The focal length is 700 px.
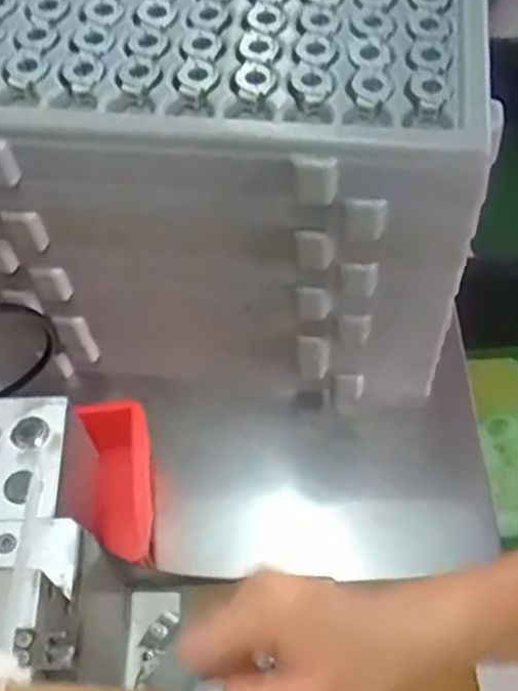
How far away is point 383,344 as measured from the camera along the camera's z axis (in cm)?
56.1

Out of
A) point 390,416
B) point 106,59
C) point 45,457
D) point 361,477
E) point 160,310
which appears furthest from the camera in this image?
point 361,477

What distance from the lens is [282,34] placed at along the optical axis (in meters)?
0.52

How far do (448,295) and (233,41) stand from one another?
213 millimetres

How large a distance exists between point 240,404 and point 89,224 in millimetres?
216

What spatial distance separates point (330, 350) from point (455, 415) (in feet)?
0.53

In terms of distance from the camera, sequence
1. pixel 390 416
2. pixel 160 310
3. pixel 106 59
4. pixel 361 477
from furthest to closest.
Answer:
pixel 361 477
pixel 390 416
pixel 160 310
pixel 106 59

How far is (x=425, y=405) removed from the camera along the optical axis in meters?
0.62

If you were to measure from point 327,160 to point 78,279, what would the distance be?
8.30 inches

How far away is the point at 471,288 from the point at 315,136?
0.56m

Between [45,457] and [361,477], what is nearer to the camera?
[45,457]

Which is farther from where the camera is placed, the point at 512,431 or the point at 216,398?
the point at 512,431

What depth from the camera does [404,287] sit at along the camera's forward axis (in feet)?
1.67

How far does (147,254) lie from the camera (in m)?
0.52

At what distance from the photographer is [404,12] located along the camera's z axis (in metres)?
0.52

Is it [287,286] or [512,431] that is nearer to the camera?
[287,286]

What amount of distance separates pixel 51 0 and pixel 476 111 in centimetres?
29.7

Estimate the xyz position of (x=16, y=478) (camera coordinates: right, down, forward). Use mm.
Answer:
(-141, 80, 408)

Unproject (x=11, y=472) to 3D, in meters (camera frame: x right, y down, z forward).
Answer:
(-0.143, 0.077, 0.409)

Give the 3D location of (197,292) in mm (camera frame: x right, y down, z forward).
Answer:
(-44, -32, 545)

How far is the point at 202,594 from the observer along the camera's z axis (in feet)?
1.47

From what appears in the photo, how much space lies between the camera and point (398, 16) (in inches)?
20.52

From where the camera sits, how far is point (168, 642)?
0.42 metres
